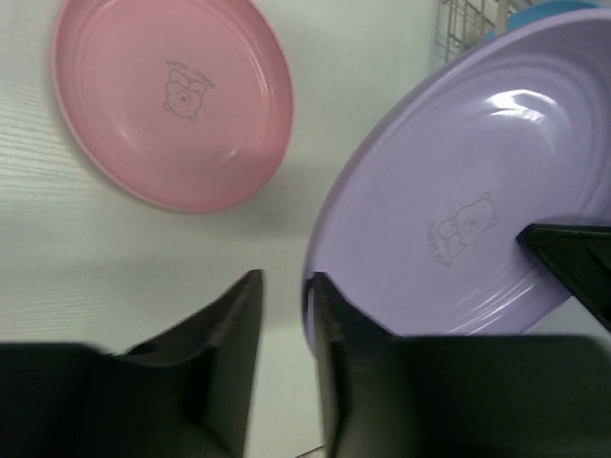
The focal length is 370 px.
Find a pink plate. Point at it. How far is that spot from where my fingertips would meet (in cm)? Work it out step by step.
Where the fingertips would meet: pixel (287, 277), depth: about 14.9 cm
Pink plate: pixel (175, 90), depth: about 31.3 cm
Forward = object depth - fingertip depth = 31.3 - 14.9 = 16.4 cm
Right of the fingertips: about -10.1 cm
Down from the fingertips: about -13.9 cm
Distance = sqrt(forward^2 + right^2 + down^2) = sqrt(16.4^2 + (-10.1)^2 + (-13.9)^2) = 23.8 cm
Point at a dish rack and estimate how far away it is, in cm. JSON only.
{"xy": [465, 21], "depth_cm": 56.7}
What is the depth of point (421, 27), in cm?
51.3
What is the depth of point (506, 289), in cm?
22.3
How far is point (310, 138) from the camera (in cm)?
40.9
